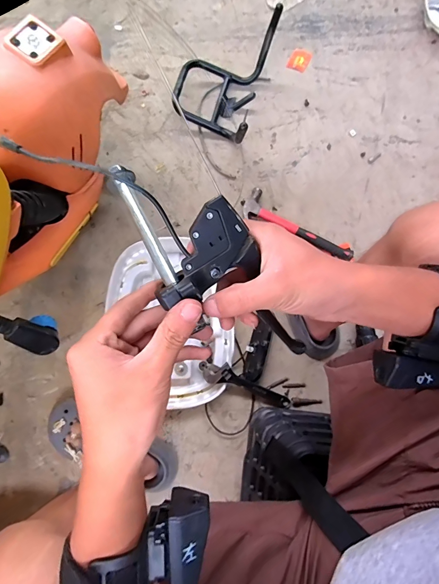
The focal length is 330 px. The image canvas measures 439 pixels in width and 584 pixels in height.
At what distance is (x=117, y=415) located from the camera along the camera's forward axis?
0.695 ft

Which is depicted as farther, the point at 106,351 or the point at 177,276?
the point at 177,276

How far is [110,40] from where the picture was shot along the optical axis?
2.989 feet

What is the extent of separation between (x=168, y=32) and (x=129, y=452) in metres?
1.10

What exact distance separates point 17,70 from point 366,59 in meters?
0.90

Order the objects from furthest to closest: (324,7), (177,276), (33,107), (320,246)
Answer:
1. (324,7)
2. (320,246)
3. (33,107)
4. (177,276)

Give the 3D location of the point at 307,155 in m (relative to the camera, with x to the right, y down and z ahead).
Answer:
(0.223, -0.347, 0.843)

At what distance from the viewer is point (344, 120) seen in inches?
34.04

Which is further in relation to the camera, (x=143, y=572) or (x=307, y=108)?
(x=307, y=108)

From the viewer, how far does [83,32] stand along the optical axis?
497 millimetres

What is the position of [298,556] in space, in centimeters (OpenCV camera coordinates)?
(8.5, 28.7, 36.1)

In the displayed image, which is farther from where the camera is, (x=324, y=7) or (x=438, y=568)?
(x=324, y=7)

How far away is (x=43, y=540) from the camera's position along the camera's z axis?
0.28 meters

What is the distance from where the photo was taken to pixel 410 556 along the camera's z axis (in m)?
0.24

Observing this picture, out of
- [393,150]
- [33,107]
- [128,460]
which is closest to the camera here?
[128,460]

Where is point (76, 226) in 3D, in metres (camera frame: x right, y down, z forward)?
(-0.265, -0.121, 0.614)

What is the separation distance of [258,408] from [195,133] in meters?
0.68

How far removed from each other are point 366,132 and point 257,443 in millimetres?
796

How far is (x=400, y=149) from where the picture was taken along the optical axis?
85.4 centimetres

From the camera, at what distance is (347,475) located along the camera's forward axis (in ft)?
1.24

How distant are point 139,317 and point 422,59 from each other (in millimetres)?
1124

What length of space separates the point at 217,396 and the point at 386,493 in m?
0.39

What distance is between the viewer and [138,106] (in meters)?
0.87
